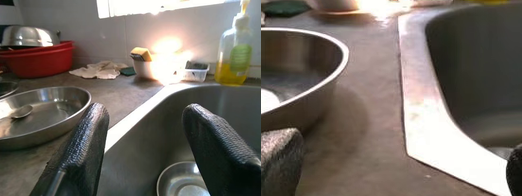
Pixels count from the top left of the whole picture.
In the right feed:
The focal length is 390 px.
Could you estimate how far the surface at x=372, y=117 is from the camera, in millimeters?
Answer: roughly 235 millimetres
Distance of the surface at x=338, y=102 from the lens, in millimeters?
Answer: roughly 257 millimetres
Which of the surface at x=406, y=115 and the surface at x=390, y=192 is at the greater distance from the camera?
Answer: the surface at x=406, y=115
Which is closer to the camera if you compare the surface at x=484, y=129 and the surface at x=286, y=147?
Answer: the surface at x=286, y=147
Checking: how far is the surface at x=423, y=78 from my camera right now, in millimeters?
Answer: roughly 289 millimetres
